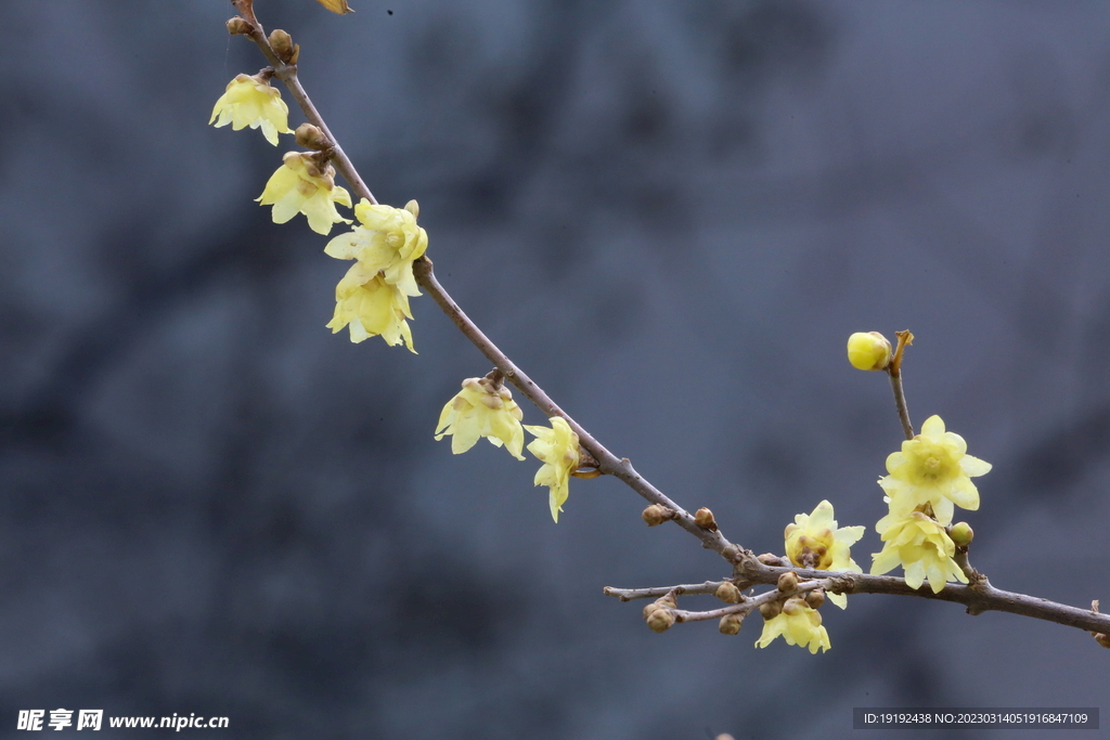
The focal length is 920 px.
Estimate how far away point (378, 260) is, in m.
0.191
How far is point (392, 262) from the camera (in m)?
0.191
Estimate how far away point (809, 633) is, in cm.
20.5
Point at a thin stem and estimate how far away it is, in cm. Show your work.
Location: (662, 591)
Edges: (605, 595), (724, 582)
Size in pixels = √((724 − 605)² + (595 − 582)²) = 120 px
True size ≈ 2.5 cm
Distance = focal length × true size / size in pixels = 920 × 2.5 / 120 = 19.2 cm
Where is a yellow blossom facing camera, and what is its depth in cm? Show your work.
Location: (932, 474)
Edges: (879, 529), (970, 455)
Size in pixels = √((970 − 879)² + (529 − 455)²) = 117 px
True size ≈ 2.3 cm
Distance = focal length × true size / size in pixels = 920 × 2.3 / 117 = 18.1 cm
